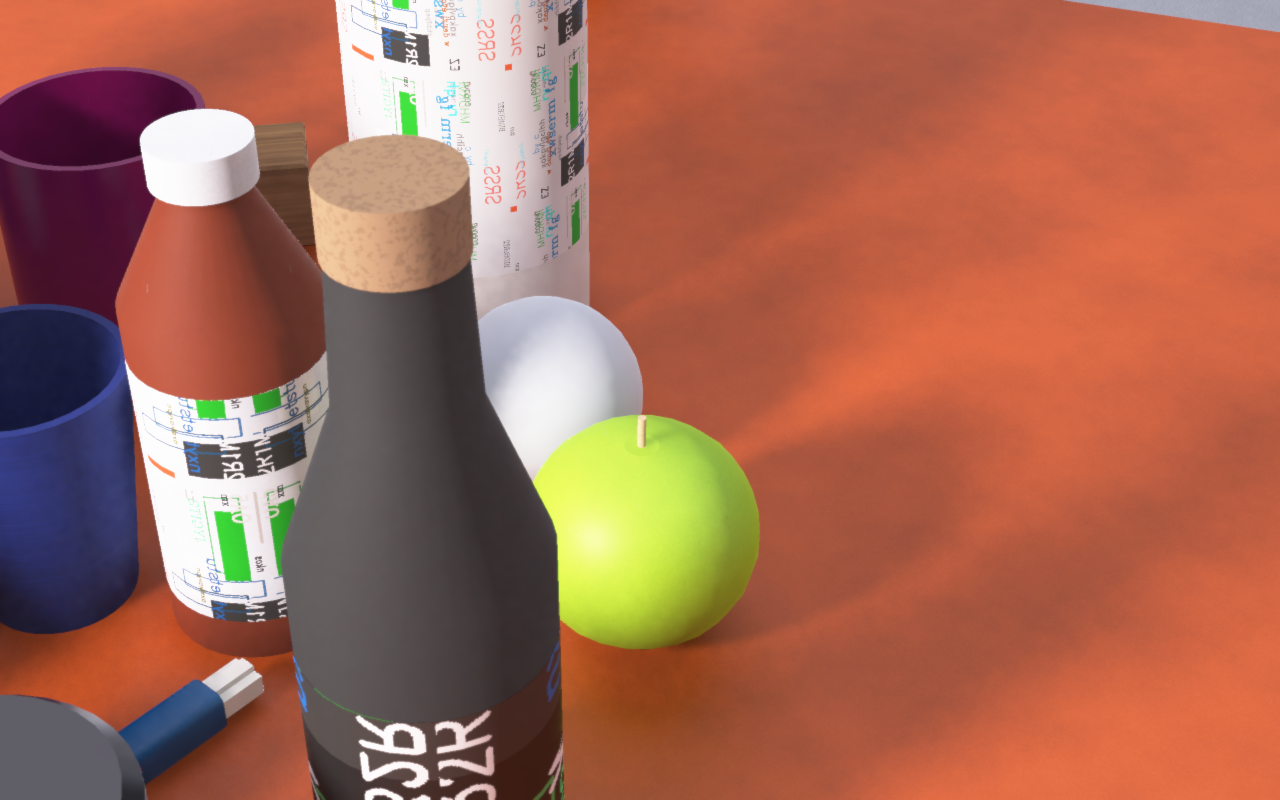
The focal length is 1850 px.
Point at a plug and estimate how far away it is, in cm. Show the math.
Position in the image: (190, 717)
Edge pixels: (176, 691), (208, 738)
Size in the image = sqrt((208 - 176)^2 + (738 - 691)^2) = 57 px
Physical size: about 1.6 cm
Depth = focal length * physical size / size in the image = 1850 * 1.6 / 57 = 51.9 cm
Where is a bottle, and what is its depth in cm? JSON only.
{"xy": [222, 377], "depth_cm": 50.8}
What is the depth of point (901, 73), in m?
0.893
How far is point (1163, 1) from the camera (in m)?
2.709
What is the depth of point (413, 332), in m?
0.352
